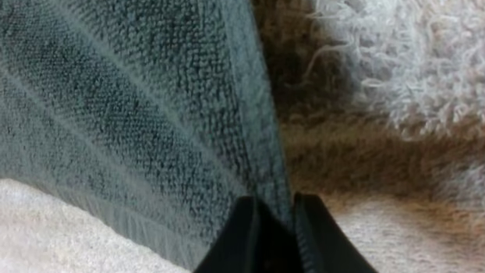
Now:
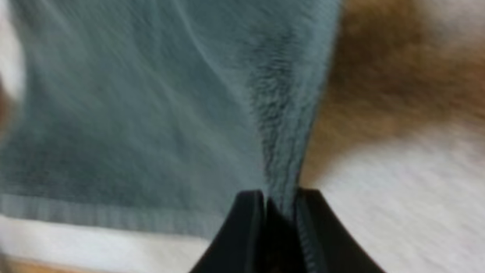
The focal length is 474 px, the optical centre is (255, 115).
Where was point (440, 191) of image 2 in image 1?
out of view
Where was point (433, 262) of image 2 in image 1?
out of view
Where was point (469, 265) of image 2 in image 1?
out of view
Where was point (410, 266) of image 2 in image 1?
out of view
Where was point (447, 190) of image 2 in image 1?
out of view
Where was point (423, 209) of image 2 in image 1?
out of view
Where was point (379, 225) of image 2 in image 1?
out of view
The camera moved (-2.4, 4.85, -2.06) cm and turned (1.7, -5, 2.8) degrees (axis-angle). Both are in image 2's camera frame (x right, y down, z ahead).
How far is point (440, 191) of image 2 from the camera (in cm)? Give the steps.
Same point in image 1: out of view, so can't triangulate
Estimated depth ≈ 18.1 cm
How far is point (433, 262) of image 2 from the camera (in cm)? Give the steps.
Same point in image 1: out of view, so can't triangulate
Estimated depth ≈ 19.2 cm
